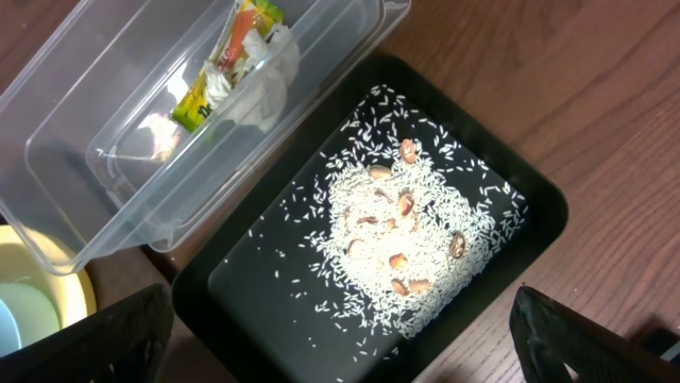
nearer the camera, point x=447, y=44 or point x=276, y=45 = Point x=276, y=45.
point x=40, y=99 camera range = 0.256 m.
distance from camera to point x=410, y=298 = 0.283 m.
